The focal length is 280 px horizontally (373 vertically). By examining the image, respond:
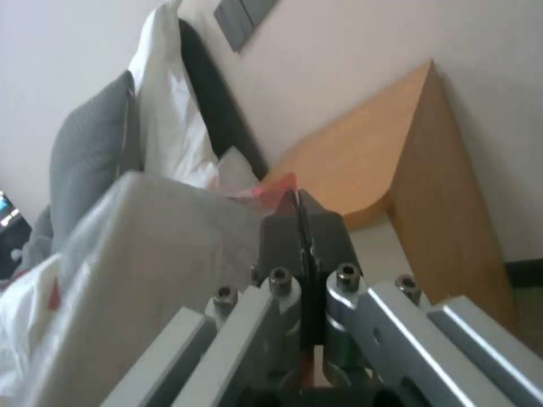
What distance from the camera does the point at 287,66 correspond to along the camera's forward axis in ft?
2.080

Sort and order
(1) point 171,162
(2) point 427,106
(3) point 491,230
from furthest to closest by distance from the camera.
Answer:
(1) point 171,162, (3) point 491,230, (2) point 427,106

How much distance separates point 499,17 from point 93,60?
3.840ft

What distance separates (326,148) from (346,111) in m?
0.130

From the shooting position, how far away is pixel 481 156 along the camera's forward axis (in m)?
0.529

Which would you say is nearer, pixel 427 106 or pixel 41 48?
pixel 427 106

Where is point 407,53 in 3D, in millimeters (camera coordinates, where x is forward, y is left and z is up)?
(504, -252, 206)

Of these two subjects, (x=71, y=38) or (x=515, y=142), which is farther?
(x=71, y=38)

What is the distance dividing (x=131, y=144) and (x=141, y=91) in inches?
4.25

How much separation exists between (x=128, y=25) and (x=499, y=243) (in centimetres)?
105.9

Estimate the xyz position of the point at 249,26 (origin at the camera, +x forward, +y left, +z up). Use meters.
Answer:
(0.635, 0.051, 0.305)

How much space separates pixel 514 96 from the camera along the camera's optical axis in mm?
459

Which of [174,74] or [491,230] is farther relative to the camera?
[174,74]

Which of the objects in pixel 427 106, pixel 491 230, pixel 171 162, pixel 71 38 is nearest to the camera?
pixel 427 106

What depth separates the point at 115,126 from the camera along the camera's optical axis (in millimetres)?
644

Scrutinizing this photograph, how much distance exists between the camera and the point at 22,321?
0.352 metres

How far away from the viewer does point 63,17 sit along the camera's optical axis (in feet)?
3.156

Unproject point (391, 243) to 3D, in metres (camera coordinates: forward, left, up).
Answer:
(0.320, -0.140, -0.037)

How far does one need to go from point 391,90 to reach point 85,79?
114.8cm

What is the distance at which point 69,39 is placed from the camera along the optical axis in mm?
1005

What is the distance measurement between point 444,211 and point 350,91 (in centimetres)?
28.3

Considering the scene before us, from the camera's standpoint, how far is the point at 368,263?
0.353 m

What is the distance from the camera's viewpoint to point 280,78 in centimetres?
65.7
